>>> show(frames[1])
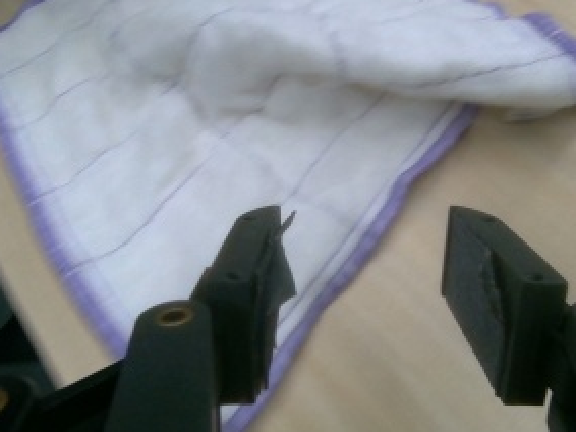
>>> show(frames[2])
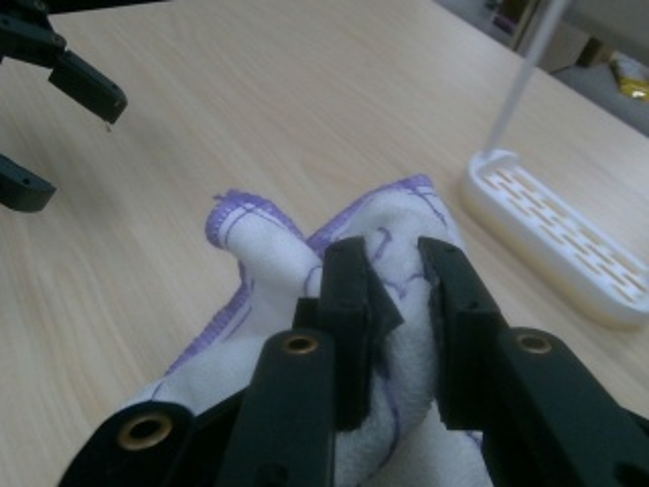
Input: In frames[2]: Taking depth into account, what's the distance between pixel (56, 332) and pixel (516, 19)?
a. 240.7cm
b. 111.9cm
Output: a
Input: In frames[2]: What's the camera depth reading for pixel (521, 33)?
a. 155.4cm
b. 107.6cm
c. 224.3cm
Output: a
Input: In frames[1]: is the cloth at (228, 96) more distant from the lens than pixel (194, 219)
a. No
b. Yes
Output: b
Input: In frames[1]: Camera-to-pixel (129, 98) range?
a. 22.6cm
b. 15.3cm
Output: a
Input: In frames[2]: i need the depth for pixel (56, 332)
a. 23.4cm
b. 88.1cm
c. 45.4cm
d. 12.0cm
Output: a
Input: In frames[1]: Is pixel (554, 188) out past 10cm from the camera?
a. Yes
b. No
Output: a
